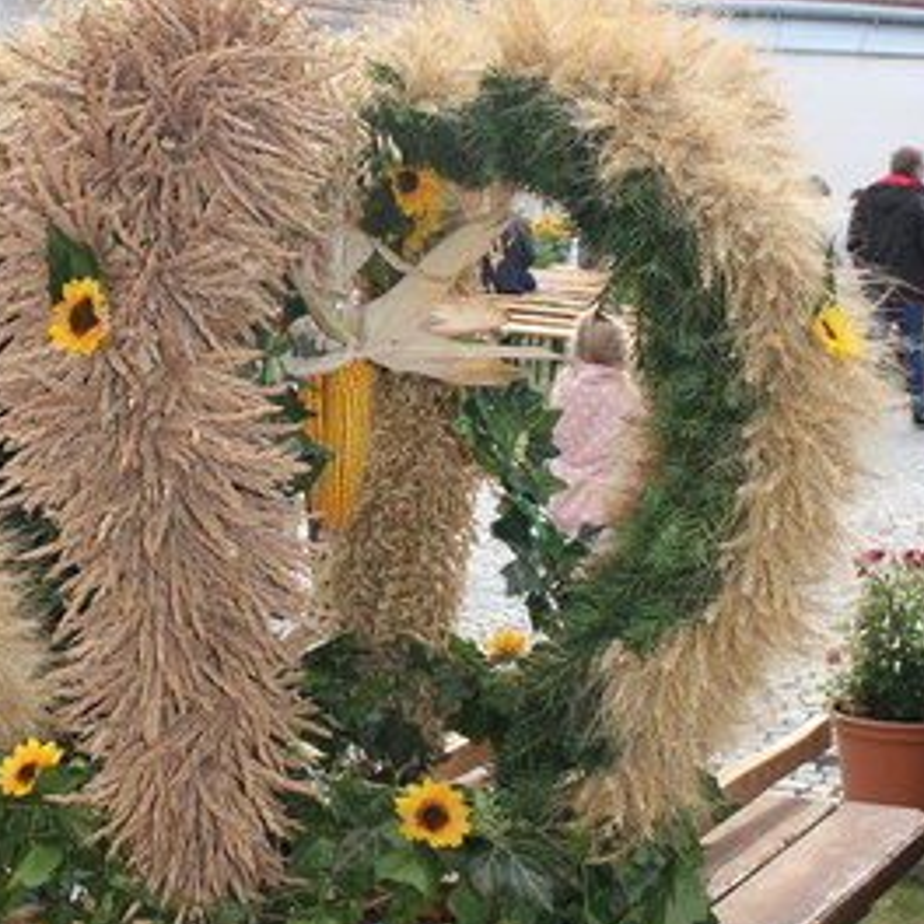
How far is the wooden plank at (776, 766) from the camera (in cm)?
434.8
